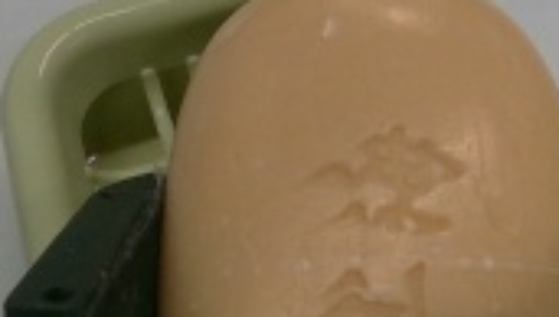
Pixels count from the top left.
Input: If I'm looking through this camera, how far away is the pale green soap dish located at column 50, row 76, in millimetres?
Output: 120 mm
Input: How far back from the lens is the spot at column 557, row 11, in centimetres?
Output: 16.3 cm
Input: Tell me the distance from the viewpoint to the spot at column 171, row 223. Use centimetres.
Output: 8.5 cm
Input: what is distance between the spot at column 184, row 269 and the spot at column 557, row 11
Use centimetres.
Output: 12.1 cm
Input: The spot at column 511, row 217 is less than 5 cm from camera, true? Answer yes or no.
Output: No
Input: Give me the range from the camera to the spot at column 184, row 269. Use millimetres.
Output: 80 mm
